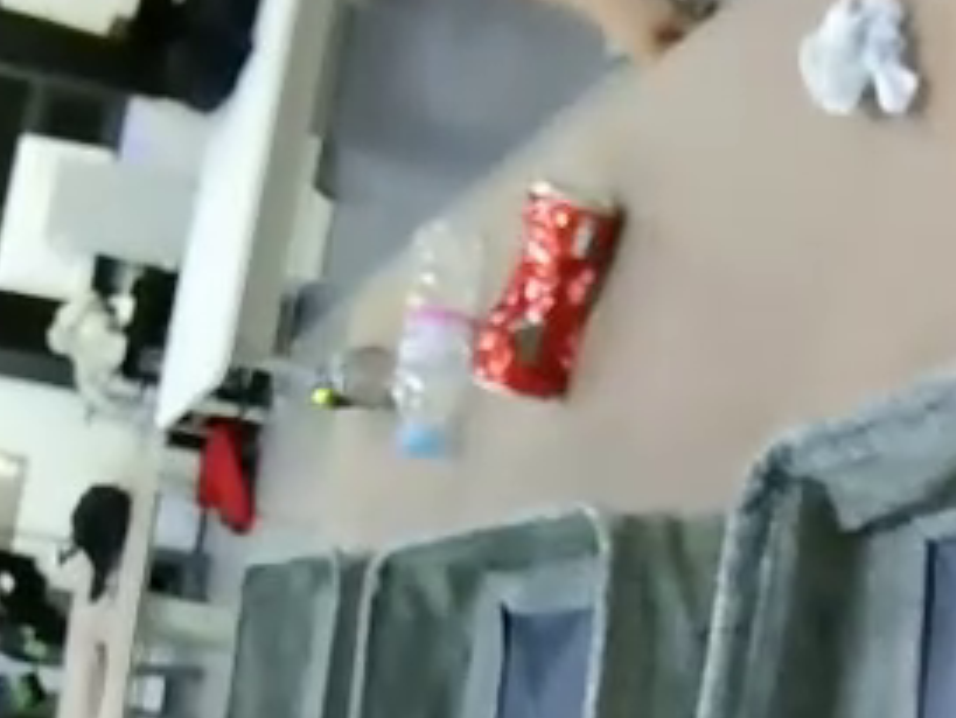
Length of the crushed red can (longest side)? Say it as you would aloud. Twelve centimetres
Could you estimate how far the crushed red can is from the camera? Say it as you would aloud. Seventy-one centimetres
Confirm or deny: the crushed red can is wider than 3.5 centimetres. Yes
